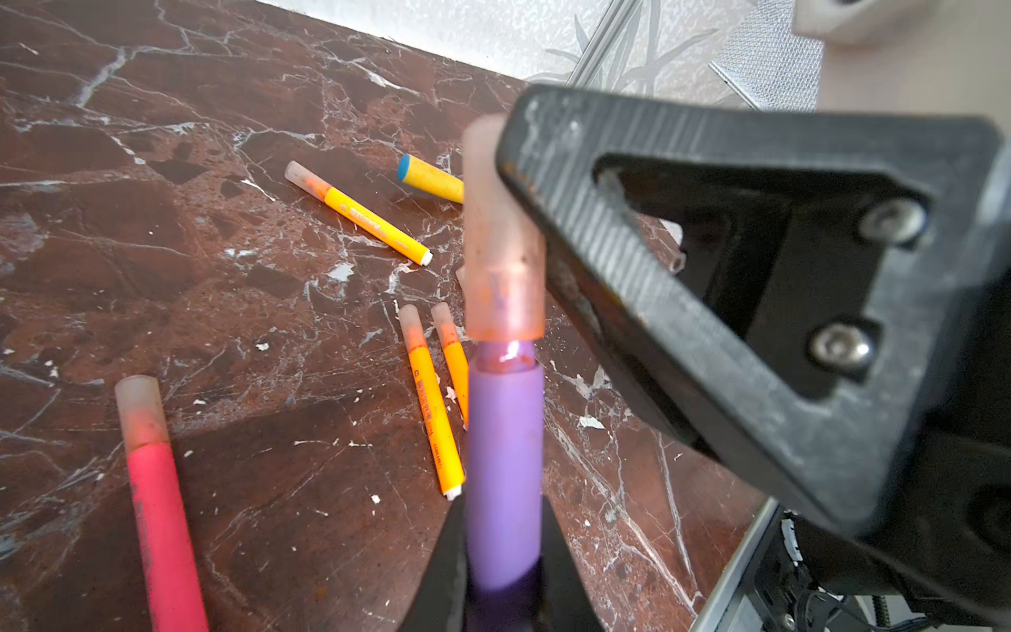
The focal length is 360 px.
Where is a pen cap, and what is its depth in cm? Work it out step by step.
Pixel: (138, 398)
Endpoints: (134, 375), (147, 444)
Apparent size = √((147 − 134)² + (444 − 375)²) = 70 px
Real size ≈ 3.4 cm
Depth = focal length × real size / apparent size = 360 × 3.4 / 70 = 17.5 cm
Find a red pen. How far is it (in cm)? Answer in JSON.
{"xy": [174, 598], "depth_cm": 15.1}
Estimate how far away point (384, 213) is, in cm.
33.3
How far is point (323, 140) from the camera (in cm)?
34.5
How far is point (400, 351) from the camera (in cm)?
26.8
